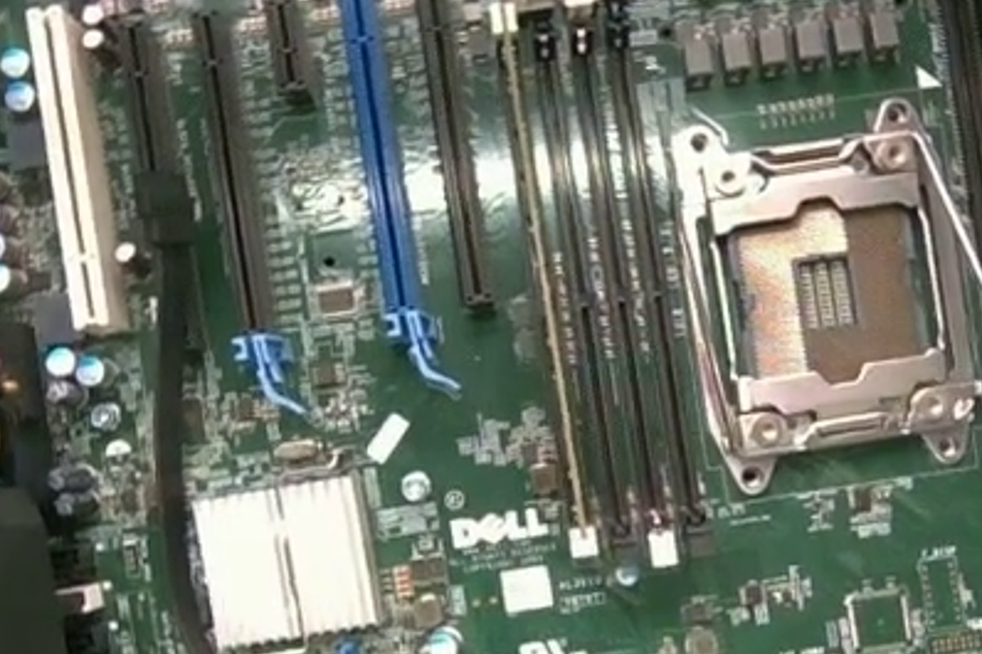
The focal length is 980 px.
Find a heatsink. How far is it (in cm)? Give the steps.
Pixel: (289, 549)
Edges: (206, 577), (371, 549)
Apparent size = √((371 - 206)² + (577 - 549)²) = 167 px
Actual size ≈ 4.6 cm
Distance from the camera = focal length · actual size / apparent size = 980 · 4.6 / 167 = 27.0 cm
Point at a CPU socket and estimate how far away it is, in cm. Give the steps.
Pixel: (825, 250)
Edges: (819, 142), (862, 442)
Apparent size = √((862 - 819)² + (442 - 142)²) = 303 px
Actual size ≈ 8.4 cm
Distance from the camera = focal length · actual size / apparent size = 980 · 8.4 / 303 = 27.2 cm
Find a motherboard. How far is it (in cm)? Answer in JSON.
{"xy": [667, 270], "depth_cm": 27.0}
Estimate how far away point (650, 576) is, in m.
0.27
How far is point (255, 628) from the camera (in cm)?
26.3
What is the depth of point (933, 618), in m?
0.27
